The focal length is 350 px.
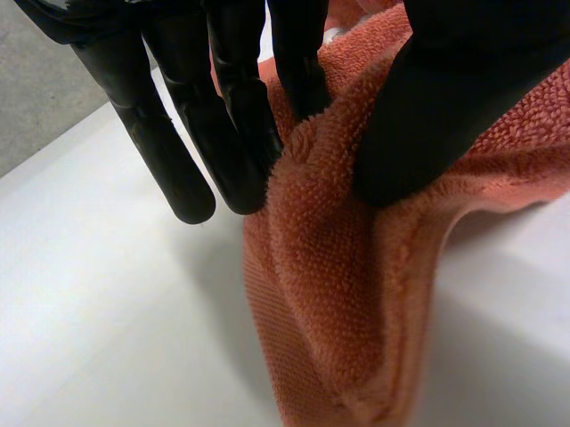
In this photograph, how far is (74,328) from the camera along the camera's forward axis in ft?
0.836

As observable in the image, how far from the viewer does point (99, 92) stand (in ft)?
1.927

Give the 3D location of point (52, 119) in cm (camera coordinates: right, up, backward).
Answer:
(-37.9, 15.8, -56.3)

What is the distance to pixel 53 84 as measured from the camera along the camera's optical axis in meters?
0.549

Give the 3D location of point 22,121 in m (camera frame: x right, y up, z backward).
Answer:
(-0.412, 0.149, -0.542)

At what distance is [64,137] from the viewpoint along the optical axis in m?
0.533

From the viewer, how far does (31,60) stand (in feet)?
1.721

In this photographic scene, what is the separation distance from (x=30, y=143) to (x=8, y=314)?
37.9 cm

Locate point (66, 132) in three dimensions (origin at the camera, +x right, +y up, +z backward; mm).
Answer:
(-348, 134, -550)

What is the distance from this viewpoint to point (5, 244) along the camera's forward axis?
35.9 centimetres

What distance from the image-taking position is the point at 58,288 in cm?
29.0

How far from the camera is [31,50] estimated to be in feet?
1.707

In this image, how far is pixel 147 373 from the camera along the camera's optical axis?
21.2 centimetres
